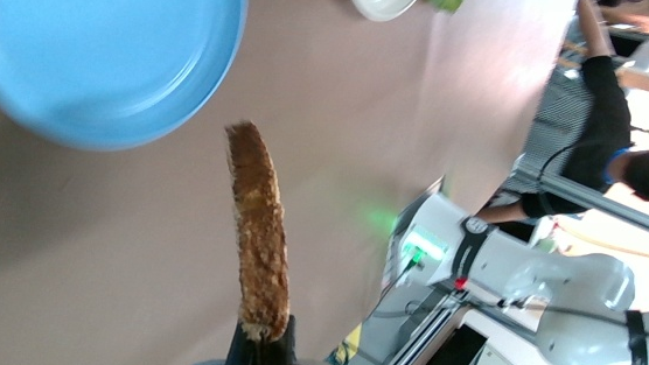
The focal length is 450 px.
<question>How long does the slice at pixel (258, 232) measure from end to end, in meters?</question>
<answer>0.073 meters</answer>
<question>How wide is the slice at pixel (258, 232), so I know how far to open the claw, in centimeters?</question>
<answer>1.5 centimeters</answer>
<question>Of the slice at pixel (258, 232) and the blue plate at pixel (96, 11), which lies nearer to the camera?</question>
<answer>the slice</answer>
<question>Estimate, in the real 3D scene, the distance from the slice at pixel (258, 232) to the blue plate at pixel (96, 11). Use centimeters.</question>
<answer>24.9 centimeters</answer>
